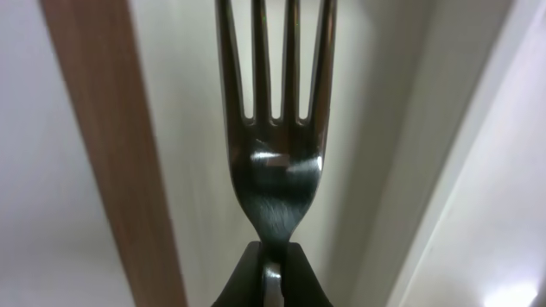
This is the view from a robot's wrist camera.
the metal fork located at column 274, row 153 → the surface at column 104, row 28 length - 17.2cm.
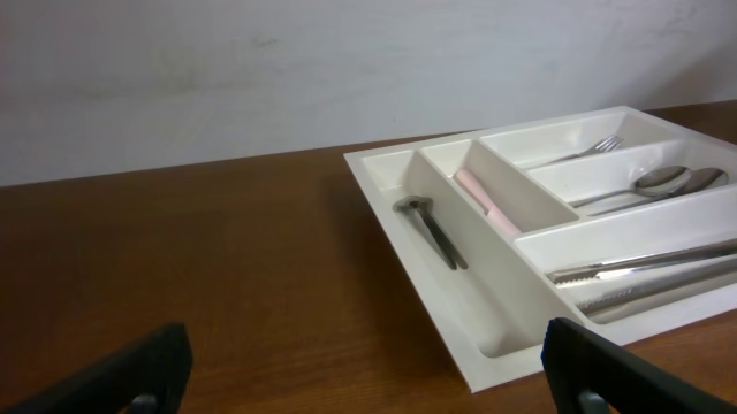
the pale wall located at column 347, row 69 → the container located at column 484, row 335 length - 43.9cm.
